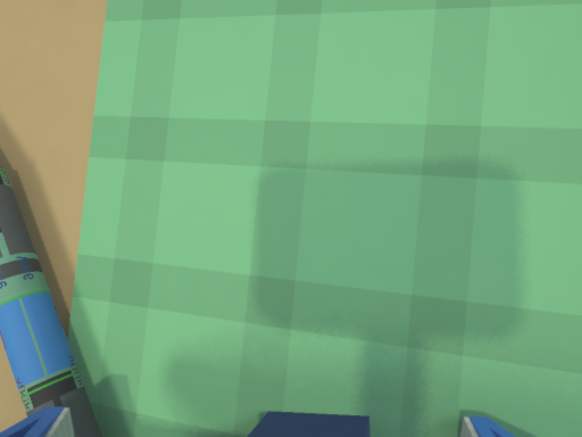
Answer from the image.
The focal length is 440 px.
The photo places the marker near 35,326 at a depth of 5 inches.
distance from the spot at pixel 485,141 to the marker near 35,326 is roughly 5 inches
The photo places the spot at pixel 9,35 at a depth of 6 inches.
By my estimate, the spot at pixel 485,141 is 4 inches from the camera.
